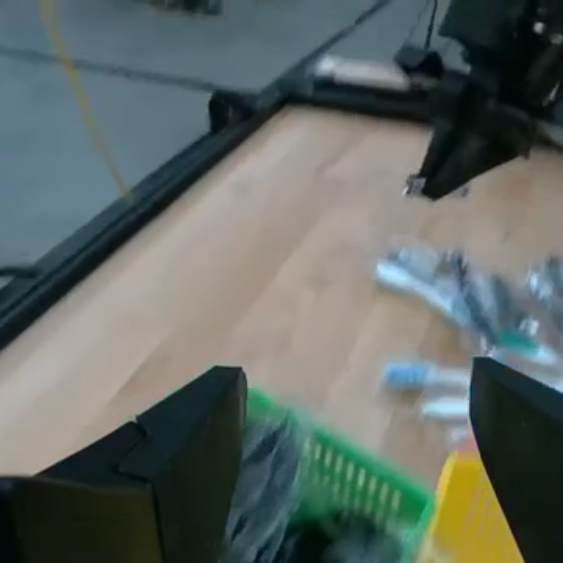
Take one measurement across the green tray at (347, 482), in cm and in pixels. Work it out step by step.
Physical span ~ 4.9 cm
Edge pixels: (305, 518), (349, 442)
Span in the image = sqrt((349 - 305)**2 + (518 - 442)**2) = 88 px
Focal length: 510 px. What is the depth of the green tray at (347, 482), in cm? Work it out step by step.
Distance = focal length * physical span / span in the image = 510 * 4.9 / 88 = 28.4 cm
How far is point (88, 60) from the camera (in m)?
3.401
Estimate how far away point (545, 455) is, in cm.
7.7
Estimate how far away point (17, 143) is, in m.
2.571
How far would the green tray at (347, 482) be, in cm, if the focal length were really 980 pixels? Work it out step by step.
Distance = focal length * physical span / span in the image = 980 * 4.9 / 88 = 54.6 cm
